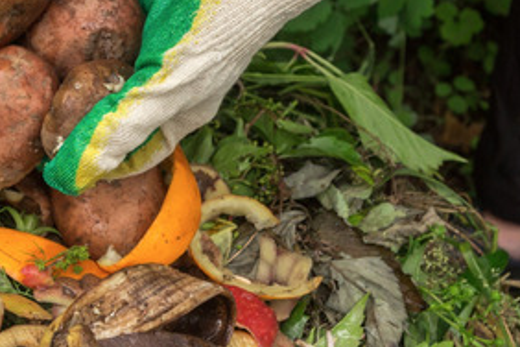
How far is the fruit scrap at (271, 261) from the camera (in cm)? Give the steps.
Edge pixels: (194, 235), (320, 281)
Physical span: about 7.7 cm
Span in the image = sqrt((320 - 194)^2 + (281 - 235)^2) = 134 px
Focal length: about 1270 px
Distance from the camera = focal length * physical span / span in the image = 1270 * 7.7 / 134 = 73.0 cm
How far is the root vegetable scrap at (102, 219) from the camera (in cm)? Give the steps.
Edge pixels: (52, 218), (165, 194)
Physical span: about 6.3 cm
Span in the image = sqrt((165 - 52)^2 + (218 - 194)^2) = 116 px
Distance from the camera = focal length * physical span / span in the image = 1270 * 6.3 / 116 = 69.0 cm
